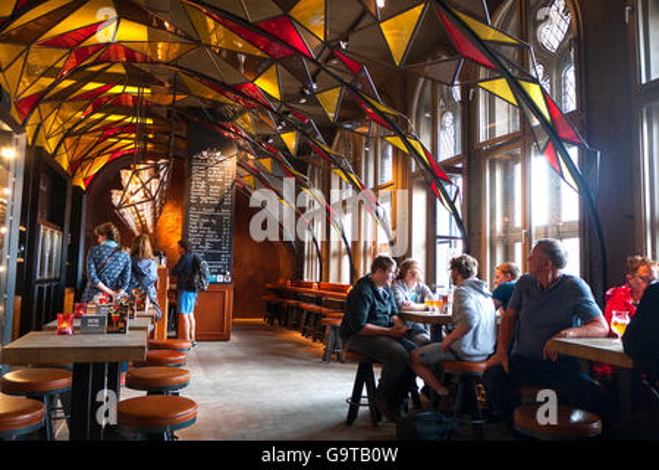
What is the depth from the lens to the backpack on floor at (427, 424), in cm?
308.0
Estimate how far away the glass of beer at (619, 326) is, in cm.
243.8
